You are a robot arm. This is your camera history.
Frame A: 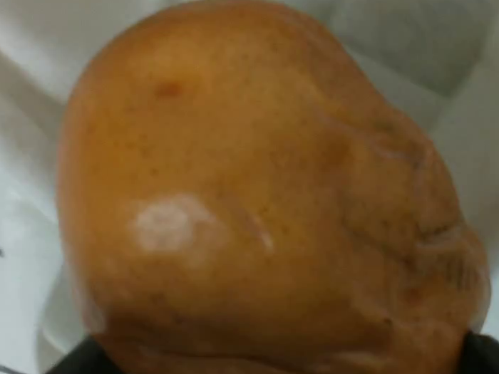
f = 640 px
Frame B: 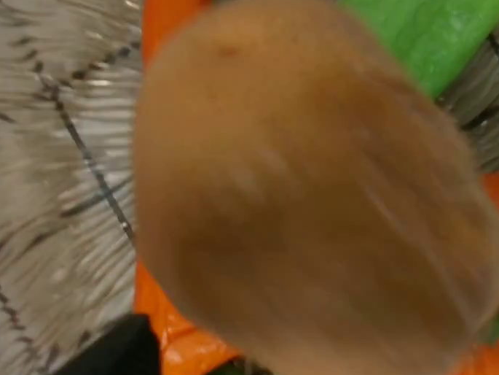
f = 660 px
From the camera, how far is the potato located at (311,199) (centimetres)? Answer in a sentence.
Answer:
Looking through the camera, the potato located at (311,199) is about 12.6 cm away.
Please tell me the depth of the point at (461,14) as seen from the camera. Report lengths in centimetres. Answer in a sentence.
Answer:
From the viewpoint of this photo, the point at (461,14) is 18.8 cm away.
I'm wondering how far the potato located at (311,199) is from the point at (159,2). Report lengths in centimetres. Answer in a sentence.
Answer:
The real-world distance between the point at (159,2) and the potato located at (311,199) is approximately 11.5 cm.
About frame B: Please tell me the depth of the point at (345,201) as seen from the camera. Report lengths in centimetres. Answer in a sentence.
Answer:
The camera is separated from the point at (345,201) by 12.5 cm.
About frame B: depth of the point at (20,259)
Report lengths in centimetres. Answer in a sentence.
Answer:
By my estimate, the point at (20,259) is 22.3 cm from the camera.
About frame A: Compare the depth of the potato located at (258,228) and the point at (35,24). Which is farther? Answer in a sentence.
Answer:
Ranking the potato located at (258,228) and the point at (35,24) by depth, the farther comes out as the point at (35,24).
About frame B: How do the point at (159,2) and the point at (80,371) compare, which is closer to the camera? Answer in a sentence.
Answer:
Of the point at (159,2) and the point at (80,371), the camera is closer to the point at (80,371).
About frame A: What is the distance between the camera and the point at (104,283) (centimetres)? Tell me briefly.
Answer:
The point at (104,283) is at a depth of 9.1 cm.
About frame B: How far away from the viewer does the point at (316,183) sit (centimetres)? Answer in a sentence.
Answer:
The range from the camera to the point at (316,183) is 12.6 cm.
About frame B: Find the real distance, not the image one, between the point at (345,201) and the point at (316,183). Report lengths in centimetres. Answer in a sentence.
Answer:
The direct distance between the point at (345,201) and the point at (316,183) works out to 0.7 cm.
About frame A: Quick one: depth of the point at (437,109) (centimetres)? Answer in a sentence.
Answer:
Relative to the camera, the point at (437,109) sits at a depth of 18.6 cm.
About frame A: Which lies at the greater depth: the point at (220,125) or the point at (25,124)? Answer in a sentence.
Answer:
Of the point at (220,125) and the point at (25,124), the more distant from the viewpoint is the point at (25,124).
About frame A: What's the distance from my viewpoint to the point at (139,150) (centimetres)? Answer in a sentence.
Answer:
The point at (139,150) lies at roughly 8.8 cm from the camera.
